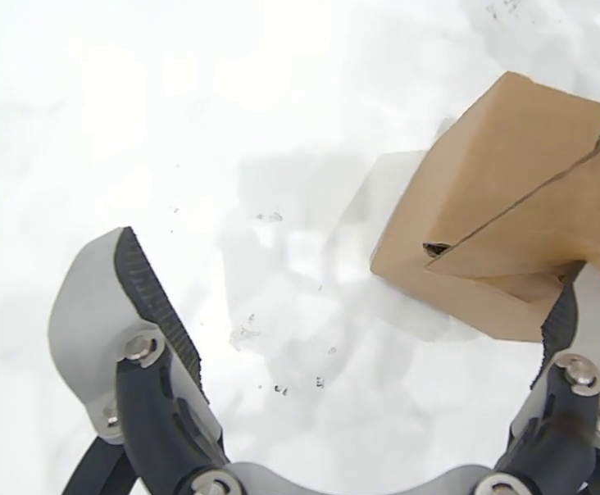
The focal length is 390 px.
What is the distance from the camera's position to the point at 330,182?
0.702 feet

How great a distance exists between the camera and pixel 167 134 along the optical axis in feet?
0.69

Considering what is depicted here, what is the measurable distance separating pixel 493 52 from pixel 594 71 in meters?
0.07

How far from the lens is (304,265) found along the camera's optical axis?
0.21 meters

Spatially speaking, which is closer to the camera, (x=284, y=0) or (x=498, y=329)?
(x=498, y=329)

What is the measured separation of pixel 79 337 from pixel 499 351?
0.693 feet

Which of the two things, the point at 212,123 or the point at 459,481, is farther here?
the point at 212,123

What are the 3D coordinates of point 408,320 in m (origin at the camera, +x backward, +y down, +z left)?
(-0.215, 0.041, -0.061)

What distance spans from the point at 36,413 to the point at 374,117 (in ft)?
0.76

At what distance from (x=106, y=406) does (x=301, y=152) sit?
0.515ft

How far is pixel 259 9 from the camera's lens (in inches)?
8.40

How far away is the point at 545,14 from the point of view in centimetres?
21.9

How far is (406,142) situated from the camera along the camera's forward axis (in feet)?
0.71

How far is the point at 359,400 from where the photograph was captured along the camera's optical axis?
8.40 inches

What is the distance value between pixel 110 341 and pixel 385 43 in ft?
0.68

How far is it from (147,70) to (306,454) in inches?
8.60

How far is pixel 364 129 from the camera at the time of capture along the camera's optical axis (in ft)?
0.70

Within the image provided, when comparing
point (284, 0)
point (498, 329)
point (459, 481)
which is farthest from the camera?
point (284, 0)

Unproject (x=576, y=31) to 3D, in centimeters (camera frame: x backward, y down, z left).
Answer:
(-22.0, -13.7, -17.4)

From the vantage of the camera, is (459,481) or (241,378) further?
(241,378)

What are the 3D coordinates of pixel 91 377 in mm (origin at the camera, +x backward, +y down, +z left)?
(-89, 28, 44)

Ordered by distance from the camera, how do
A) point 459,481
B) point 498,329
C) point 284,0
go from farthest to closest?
1. point 284,0
2. point 498,329
3. point 459,481

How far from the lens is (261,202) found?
0.697 feet
